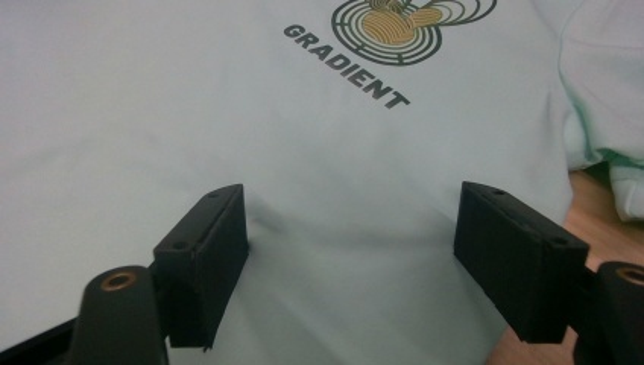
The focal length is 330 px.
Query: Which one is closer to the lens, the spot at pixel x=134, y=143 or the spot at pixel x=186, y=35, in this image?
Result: spot at pixel x=134, y=143
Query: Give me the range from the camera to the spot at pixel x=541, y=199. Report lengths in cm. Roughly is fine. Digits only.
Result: 11
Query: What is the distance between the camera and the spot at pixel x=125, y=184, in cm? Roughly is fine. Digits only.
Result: 11
